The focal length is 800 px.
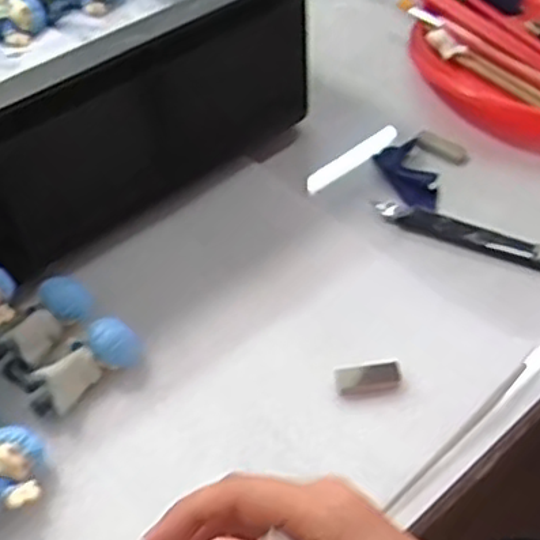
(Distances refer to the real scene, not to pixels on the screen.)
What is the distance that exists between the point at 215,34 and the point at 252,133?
83 mm

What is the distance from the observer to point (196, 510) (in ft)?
0.99

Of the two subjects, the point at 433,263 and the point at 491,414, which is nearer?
the point at 491,414

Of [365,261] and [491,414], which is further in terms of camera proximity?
[365,261]

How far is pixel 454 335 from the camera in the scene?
17.67 inches

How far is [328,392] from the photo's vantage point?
0.42 metres

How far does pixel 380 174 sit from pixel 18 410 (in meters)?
0.27

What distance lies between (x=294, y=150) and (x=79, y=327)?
8.11 inches

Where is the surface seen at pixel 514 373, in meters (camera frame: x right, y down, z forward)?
(0.133, 0.056, 0.426)

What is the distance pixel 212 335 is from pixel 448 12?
351 mm

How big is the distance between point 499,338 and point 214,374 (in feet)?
0.54

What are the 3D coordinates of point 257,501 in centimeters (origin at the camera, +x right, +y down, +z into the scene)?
(-0.5, 8.6, 29.6)

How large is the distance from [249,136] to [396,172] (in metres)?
0.10

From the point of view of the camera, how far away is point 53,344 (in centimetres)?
44.4

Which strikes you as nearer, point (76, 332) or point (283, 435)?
point (283, 435)

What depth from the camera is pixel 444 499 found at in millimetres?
392

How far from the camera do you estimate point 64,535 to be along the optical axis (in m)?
0.38

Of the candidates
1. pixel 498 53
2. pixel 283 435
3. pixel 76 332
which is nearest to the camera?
pixel 283 435

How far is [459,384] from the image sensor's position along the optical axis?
1.385ft

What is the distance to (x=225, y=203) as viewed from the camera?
1.724ft

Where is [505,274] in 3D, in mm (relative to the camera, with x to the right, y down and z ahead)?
(144, 3, 482)

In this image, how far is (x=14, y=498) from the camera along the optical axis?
1.221ft

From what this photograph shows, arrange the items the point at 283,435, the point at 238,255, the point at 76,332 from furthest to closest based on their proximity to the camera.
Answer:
the point at 238,255
the point at 76,332
the point at 283,435
